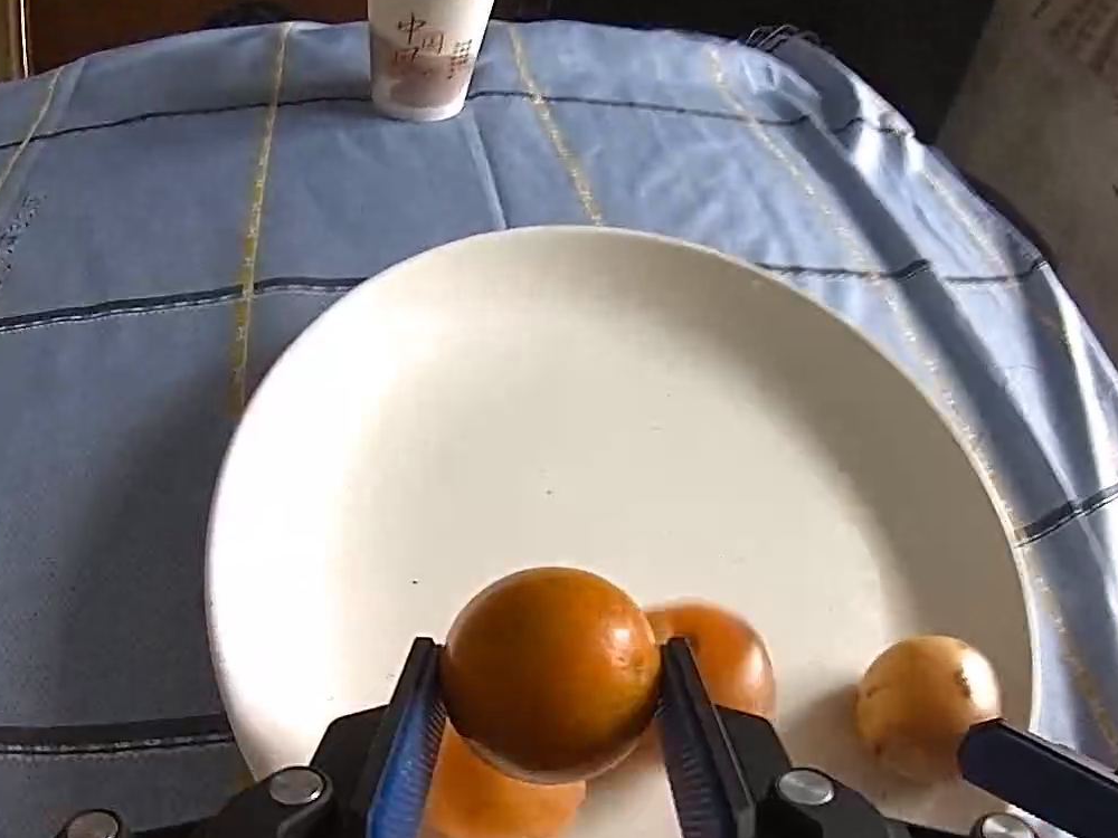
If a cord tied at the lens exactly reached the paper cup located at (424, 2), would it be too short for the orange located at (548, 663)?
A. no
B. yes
A. no
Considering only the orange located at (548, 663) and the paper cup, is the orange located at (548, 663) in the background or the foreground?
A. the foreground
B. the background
A. the foreground
